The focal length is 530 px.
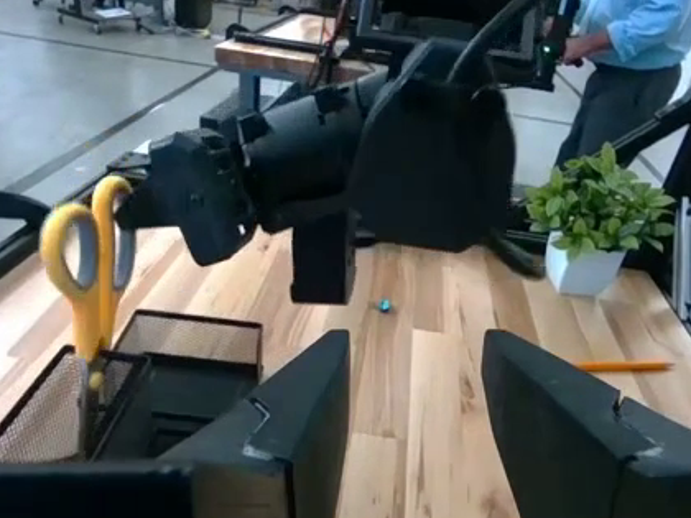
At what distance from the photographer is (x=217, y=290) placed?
1.851ft

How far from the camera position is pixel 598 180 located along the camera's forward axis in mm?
554

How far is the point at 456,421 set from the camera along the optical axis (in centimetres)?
43.6

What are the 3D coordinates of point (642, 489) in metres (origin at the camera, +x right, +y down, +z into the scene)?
(0.032, 0.025, 0.055)

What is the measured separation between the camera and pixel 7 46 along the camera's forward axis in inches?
174.38

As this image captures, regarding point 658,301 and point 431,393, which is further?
point 658,301

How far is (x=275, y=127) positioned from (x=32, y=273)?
436 mm

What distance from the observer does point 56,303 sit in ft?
1.702

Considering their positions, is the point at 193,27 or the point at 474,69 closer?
the point at 474,69

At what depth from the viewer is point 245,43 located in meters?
1.744

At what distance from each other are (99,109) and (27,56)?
134.9 centimetres

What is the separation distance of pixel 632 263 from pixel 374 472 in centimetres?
50.3

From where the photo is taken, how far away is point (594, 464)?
6.4 cm

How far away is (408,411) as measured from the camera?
44.1 centimetres

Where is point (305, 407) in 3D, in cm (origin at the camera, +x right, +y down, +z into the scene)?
(-0.5, 2.0, 7.1)

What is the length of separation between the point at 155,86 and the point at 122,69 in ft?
1.621

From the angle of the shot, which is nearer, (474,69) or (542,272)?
(474,69)
